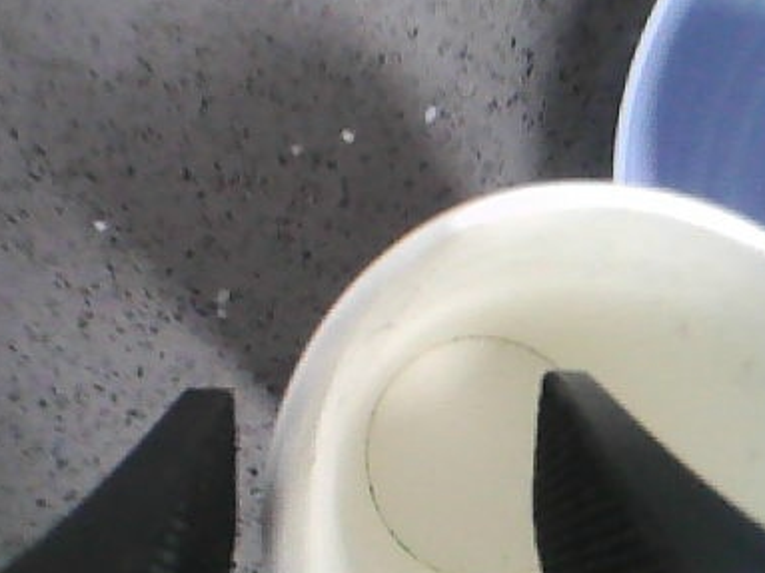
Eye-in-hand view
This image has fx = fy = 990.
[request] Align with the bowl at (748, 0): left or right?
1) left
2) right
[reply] 2) right
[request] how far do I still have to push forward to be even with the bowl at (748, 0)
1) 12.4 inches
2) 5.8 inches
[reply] 2) 5.8 inches
